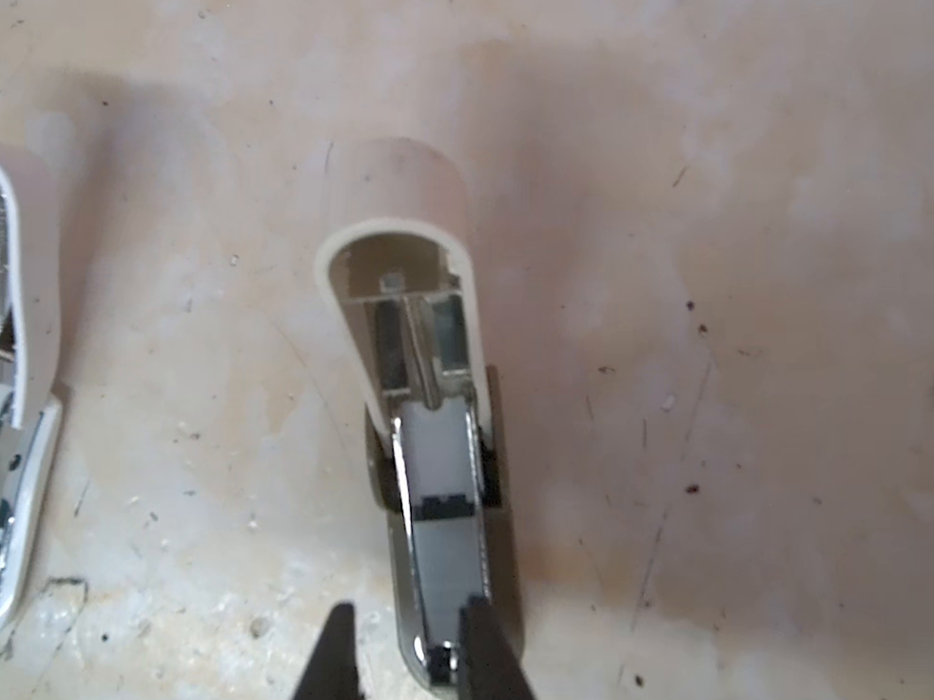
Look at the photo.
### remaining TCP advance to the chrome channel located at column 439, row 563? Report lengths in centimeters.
3 cm

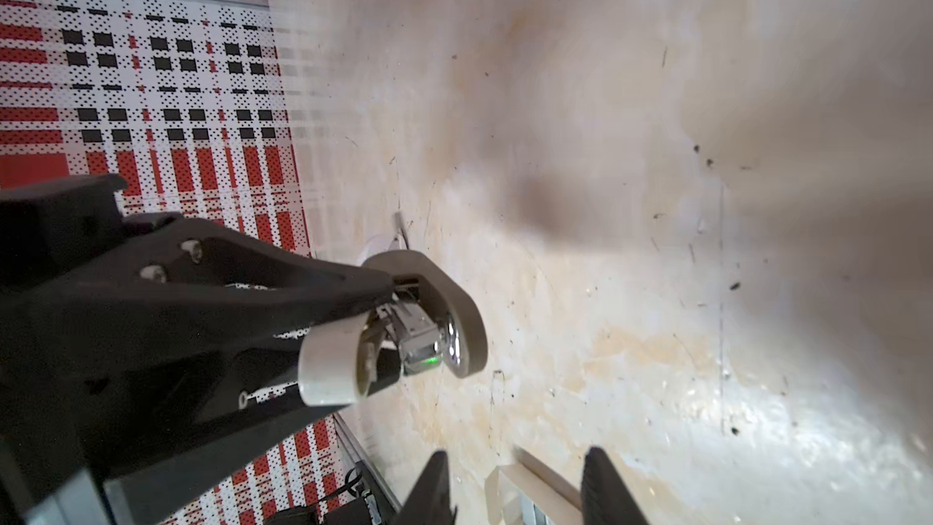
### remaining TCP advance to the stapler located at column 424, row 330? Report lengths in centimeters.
5 cm

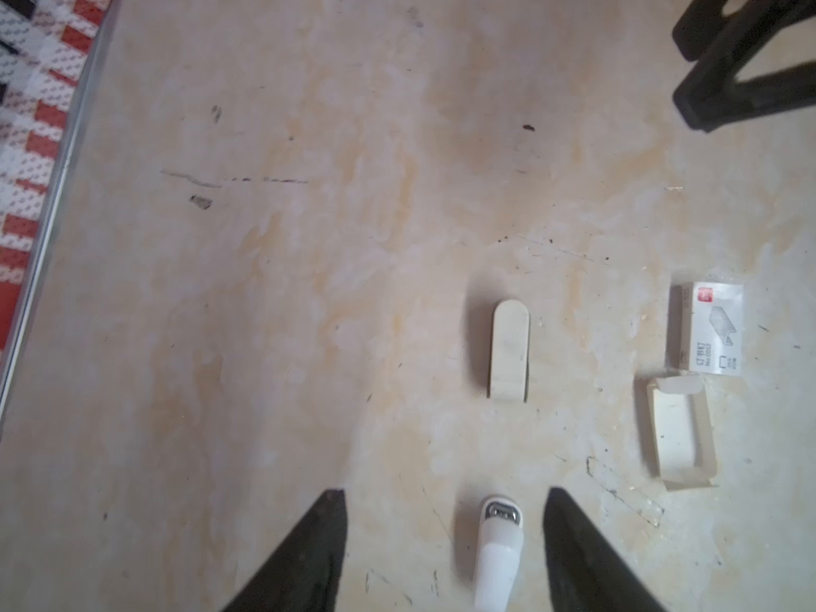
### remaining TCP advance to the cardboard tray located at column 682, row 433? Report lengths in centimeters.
11 cm

